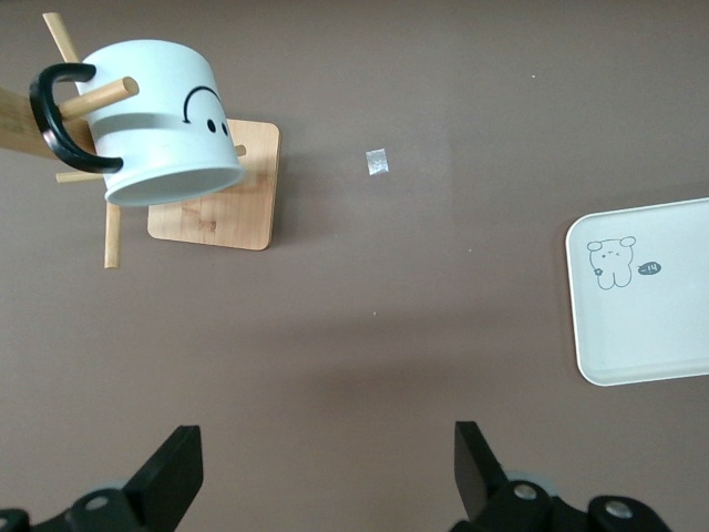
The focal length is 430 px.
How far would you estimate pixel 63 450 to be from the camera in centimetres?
59.1

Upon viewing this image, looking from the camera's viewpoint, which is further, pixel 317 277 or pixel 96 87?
pixel 317 277

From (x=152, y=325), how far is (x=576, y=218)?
56.4 cm

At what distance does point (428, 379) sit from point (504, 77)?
0.389 metres

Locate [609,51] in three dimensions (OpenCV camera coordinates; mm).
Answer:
(303, -264, 512)

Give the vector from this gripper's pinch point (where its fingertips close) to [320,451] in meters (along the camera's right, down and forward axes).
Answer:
(-0.040, 0.180, 0.409)

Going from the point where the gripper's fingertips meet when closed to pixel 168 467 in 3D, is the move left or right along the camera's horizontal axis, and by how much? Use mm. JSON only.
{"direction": "left", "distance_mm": 45}

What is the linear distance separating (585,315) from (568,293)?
0.035 m

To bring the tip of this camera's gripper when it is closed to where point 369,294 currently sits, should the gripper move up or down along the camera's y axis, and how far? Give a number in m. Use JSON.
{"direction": "up", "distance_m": 0.032}

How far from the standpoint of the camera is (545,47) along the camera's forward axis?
51.5cm

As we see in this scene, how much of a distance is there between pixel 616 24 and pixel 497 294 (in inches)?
13.83

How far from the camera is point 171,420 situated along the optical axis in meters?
0.580

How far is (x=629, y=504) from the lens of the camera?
0.309 feet

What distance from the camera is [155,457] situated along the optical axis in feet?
0.416

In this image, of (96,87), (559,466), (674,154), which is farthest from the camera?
(559,466)

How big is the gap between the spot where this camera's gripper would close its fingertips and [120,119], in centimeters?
21.3

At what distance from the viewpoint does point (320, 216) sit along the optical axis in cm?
54.6

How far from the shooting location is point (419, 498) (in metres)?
0.571

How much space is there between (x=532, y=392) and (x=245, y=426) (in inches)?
14.99

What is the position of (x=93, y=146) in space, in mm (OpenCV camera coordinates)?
(-168, -79, 270)

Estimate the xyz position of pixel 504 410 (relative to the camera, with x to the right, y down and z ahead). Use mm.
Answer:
(191, 182, 556)

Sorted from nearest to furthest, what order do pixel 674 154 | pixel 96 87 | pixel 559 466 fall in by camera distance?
pixel 96 87, pixel 674 154, pixel 559 466

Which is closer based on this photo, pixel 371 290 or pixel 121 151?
pixel 121 151

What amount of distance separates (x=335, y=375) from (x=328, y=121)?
0.324 m

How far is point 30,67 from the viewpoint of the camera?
0.549m

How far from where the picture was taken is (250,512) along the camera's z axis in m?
0.585

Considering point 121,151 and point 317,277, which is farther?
point 317,277
